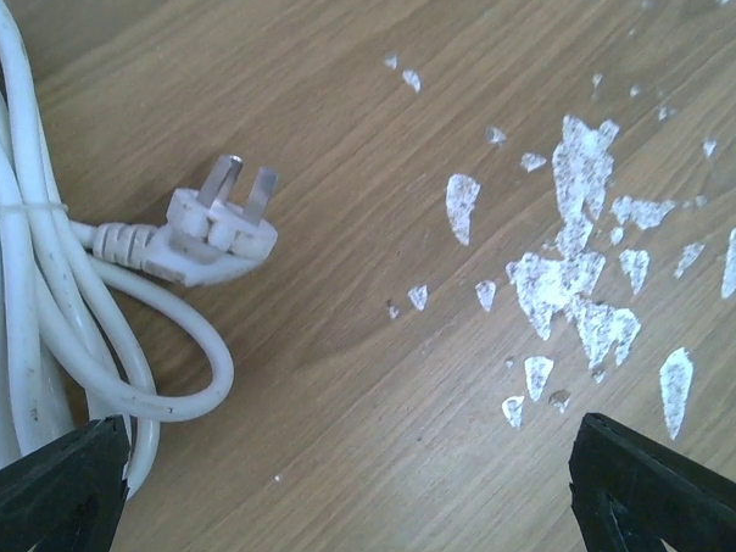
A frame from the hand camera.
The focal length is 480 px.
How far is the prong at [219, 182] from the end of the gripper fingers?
approx. 0.089 m
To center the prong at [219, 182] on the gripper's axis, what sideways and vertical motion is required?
left 0.038 m, up 0.035 m
